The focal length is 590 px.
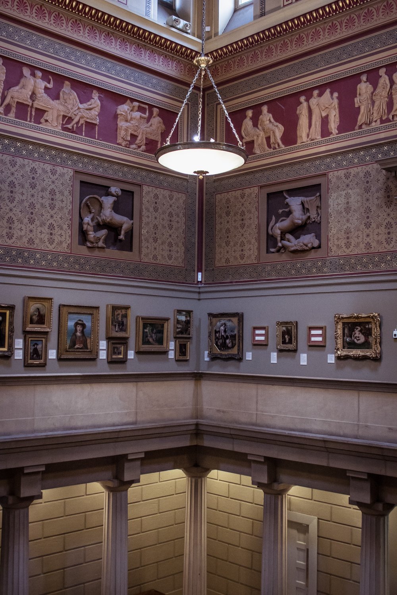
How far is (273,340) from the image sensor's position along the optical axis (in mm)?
10391

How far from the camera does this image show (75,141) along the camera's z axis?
1005cm

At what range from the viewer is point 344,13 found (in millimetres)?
9789

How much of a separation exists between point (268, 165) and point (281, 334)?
10.2 feet

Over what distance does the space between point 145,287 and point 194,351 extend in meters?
1.66

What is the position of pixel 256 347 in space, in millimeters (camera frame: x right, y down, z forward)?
(1044, 894, 10625)

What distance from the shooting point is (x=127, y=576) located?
10266mm

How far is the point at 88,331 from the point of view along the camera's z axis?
995 cm

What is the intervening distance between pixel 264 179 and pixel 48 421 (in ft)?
18.6

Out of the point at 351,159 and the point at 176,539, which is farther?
the point at 176,539

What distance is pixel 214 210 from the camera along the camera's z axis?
11672 millimetres

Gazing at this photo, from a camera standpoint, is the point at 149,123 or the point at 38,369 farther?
the point at 149,123

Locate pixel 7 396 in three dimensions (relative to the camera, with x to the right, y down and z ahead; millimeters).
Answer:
(-2878, 1494, 8930)

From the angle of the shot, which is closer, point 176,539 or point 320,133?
point 320,133

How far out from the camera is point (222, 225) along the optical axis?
11.5m

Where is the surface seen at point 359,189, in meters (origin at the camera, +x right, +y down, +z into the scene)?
(2.58, -1.73, 9.52)

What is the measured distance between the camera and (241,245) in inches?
437

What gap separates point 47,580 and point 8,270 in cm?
593

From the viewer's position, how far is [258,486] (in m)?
10.1

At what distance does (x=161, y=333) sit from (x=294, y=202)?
3373 mm

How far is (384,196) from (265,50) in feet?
12.6
